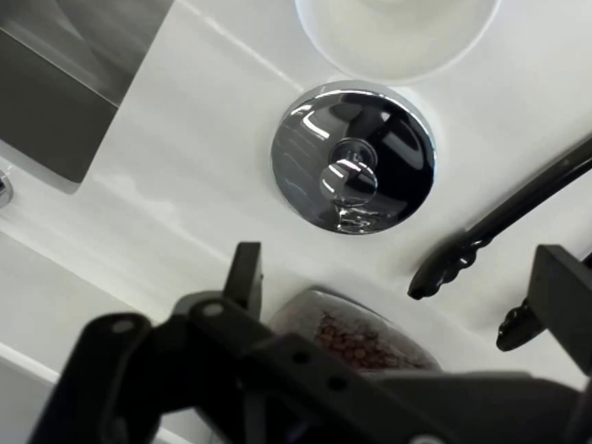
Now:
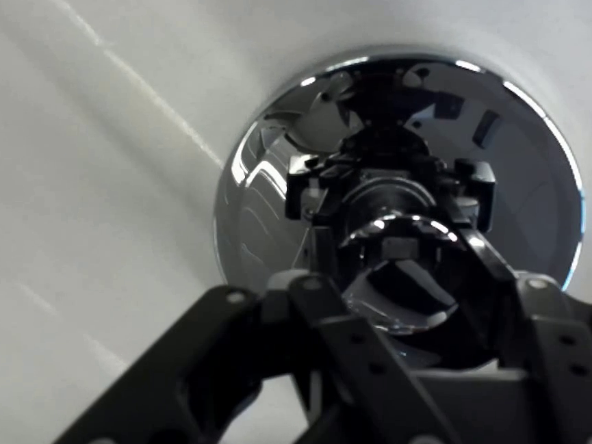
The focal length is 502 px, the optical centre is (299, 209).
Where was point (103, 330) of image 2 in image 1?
[244, 226]
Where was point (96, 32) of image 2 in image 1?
[222, 95]
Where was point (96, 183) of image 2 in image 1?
[231, 158]
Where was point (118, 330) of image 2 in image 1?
[251, 225]
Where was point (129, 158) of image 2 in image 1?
[244, 145]
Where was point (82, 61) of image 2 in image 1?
[218, 107]
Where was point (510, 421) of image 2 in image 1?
on the gripper
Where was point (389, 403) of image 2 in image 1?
on the gripper
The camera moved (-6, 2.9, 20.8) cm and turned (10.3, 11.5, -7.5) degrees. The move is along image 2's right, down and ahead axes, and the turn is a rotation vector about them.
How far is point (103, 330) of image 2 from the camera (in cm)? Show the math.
Match in image 1: (244, 226)
Lens distortion: small
With the camera's turn undone = (244, 226) rotated by (-10.3, -11.5, 7.5) degrees = (128, 306)
Shift in x = 128 - 103 = 25 px
Pixels from centre = 128 - 299 = -171 px
Depth = (focal length * move right - pixels from centre * move ahead) / shift = (502 * (-6) - (-171) * 20.8) / 25 = (-3012 - (-3556.8)) / 25 = 544.8 / 25 = 21.8 cm
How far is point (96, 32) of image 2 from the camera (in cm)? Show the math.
Match in image 1: (222, 95)
Lens distortion: small
With the camera's turn undone = (222, 95) rotated by (-10.3, -11.5, 7.5) degrees = (128, 168)
Shift in y = 168 - 32 = 136 px
Pixels from centre = 168 - 209 = -41 px
Depth = (focal length * move down - pixels from centre * move ahead) / shift = (502 * 2.9 - (-41) * 20.8) / 136 = (1455.8 - (-852.8)) / 136 = 2308.6 / 136 = 17.0 cm
